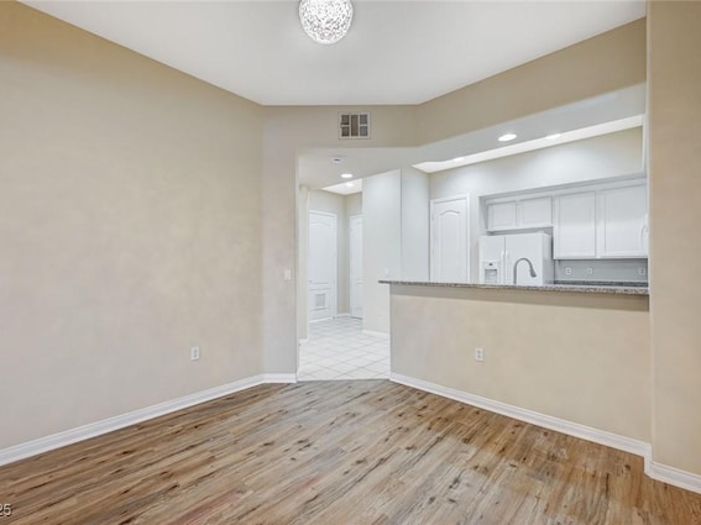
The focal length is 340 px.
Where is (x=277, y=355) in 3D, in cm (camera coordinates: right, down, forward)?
(-78, 98, 357)

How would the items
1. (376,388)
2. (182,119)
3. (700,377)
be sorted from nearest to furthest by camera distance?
1. (700,377)
2. (182,119)
3. (376,388)

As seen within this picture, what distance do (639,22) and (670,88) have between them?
0.78 m

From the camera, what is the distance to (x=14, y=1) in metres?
2.06

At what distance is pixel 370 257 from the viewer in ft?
19.8

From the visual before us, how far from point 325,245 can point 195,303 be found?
15.4ft

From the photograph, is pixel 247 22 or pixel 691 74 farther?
pixel 247 22

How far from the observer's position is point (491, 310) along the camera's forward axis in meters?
2.98

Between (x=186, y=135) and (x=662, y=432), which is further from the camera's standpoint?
(x=186, y=135)

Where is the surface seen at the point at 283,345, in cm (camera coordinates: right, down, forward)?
(-72, 88, 357)

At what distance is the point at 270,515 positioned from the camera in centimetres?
169

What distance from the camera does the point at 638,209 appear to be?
443 centimetres

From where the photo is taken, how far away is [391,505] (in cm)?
178

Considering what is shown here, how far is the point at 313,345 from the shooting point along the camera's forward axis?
17.2 ft

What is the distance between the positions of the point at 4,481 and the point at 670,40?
457 centimetres

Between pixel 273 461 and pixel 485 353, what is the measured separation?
1.93 metres

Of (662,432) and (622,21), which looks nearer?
(662,432)

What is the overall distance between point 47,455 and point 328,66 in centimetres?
348

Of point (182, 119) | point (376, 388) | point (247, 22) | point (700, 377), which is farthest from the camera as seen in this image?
point (376, 388)

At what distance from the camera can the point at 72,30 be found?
2.30m

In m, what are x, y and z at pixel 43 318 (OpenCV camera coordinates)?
(-2.05, 0.37, 2.18)

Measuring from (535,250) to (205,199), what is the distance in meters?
4.39

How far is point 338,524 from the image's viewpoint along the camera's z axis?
64.4 inches
